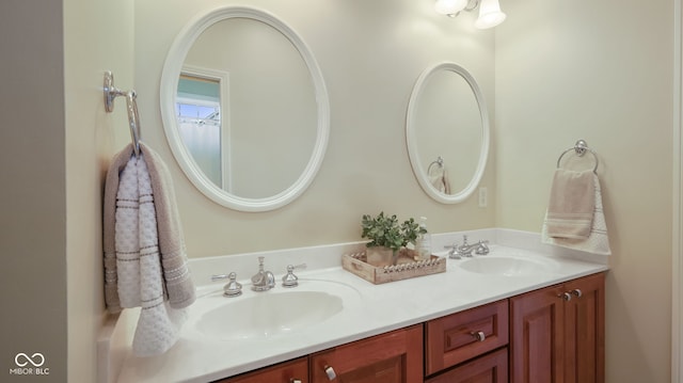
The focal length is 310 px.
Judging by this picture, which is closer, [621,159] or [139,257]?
[139,257]

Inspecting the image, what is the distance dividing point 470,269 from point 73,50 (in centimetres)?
159

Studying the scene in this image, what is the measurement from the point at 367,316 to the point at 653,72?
1.51m

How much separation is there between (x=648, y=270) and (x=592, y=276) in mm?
194

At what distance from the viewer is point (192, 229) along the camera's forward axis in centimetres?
110

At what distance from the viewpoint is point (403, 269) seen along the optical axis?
1.20m

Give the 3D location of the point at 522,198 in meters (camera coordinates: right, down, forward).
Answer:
(1.03, 0.04, 1.73)

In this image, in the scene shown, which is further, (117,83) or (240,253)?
(240,253)

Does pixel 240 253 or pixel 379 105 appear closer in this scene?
pixel 240 253

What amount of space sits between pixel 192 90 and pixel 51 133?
32.7 inches

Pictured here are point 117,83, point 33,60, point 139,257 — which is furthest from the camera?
point 117,83

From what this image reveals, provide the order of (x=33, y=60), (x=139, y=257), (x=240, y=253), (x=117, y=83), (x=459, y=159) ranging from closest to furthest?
(x=33, y=60) → (x=139, y=257) → (x=117, y=83) → (x=240, y=253) → (x=459, y=159)

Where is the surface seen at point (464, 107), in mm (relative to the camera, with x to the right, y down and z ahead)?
(717, -491, 1776)

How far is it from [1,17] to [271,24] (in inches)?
40.0

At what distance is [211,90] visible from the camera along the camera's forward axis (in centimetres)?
114

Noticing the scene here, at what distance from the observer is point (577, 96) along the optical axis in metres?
1.48

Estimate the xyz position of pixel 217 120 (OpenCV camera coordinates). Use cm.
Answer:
(-47, -27, 115)

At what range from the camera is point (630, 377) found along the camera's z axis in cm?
132

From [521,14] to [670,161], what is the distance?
1.06 meters

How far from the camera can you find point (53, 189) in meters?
0.37

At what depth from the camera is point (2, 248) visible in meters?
0.34

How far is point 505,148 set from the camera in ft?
6.00

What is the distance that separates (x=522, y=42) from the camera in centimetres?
172
